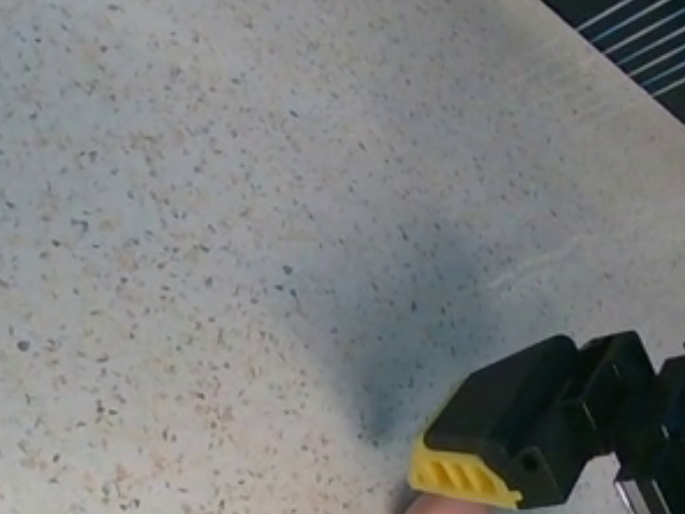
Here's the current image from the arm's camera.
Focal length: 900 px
larger camera distance the surface at (422, 262) or the surface at (98, 404) = the surface at (422, 262)
the surface at (297, 332) to the surface at (72, 248) dist = 90 mm
the surface at (77, 452) z distance from camera = 246 mm
closer to camera (the surface at (28, 47) vs the surface at (336, 276)) = the surface at (28, 47)
